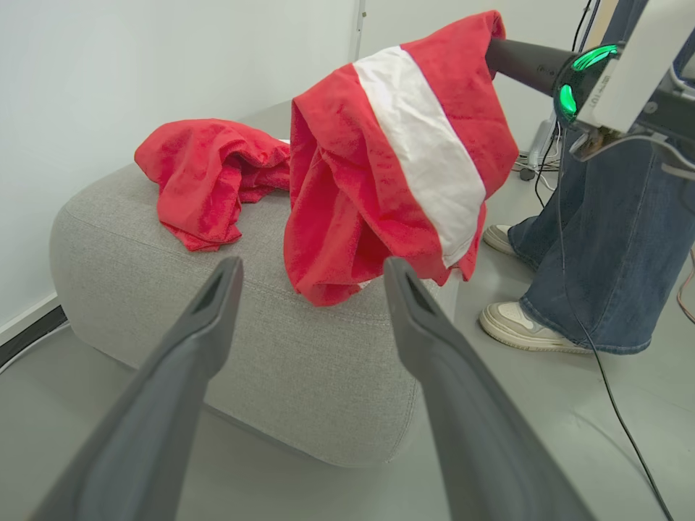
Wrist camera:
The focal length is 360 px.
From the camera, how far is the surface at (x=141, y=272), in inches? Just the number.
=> 14.5
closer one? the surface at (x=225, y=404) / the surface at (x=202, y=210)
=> surface at (x=202, y=210)
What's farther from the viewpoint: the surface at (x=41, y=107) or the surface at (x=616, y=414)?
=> surface at (x=616, y=414)
